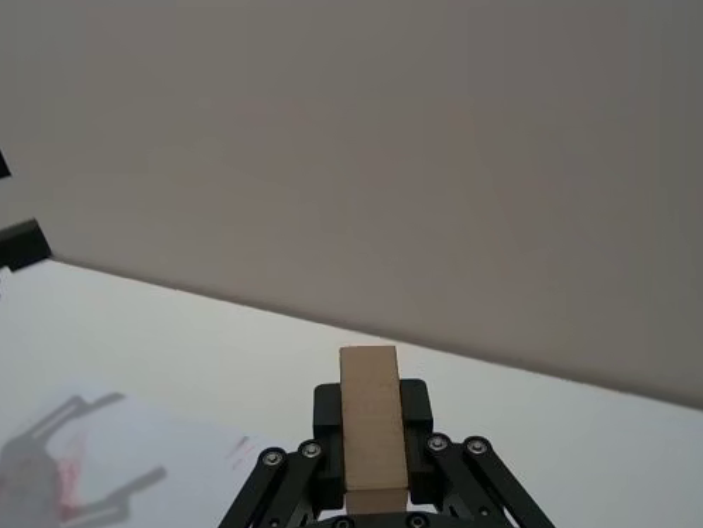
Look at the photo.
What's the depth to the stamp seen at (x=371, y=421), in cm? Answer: Looks like 15.3 cm.
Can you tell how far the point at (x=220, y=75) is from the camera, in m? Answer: I'd estimate 0.397 m.
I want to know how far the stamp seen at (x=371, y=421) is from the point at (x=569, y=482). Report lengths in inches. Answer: I'd say 9.3 in.
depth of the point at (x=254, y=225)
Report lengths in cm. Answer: 45.1 cm, roughly.
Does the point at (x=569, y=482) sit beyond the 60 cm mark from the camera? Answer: No
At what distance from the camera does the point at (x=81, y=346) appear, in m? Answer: That's 0.441 m.
